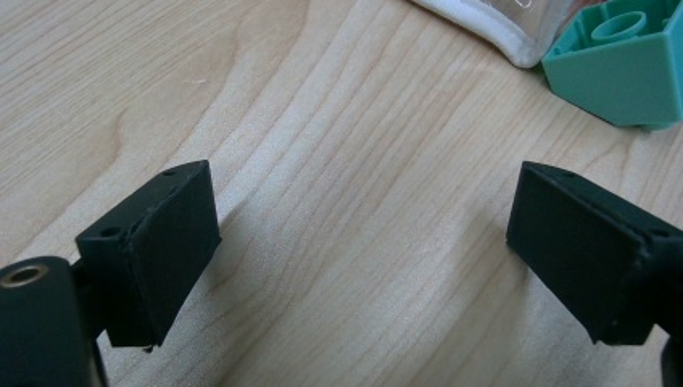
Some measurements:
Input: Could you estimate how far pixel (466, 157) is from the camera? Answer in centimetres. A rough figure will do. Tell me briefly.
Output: Pixel (466, 157) sits about 11cm away.
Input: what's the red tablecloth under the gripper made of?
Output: no tablecloth, just bare light wood-look surface
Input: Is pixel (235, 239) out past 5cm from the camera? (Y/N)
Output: Y
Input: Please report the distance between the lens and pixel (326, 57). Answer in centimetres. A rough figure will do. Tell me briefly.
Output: Looks like 13cm.
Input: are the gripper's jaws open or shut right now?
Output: they're open
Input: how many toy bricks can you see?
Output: there's just one toy brick, near the top right corner.
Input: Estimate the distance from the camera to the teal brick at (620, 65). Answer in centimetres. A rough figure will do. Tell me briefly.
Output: Roughly 10cm from the viewpoint.
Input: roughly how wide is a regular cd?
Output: a standard cd is about 12 centimetres across.
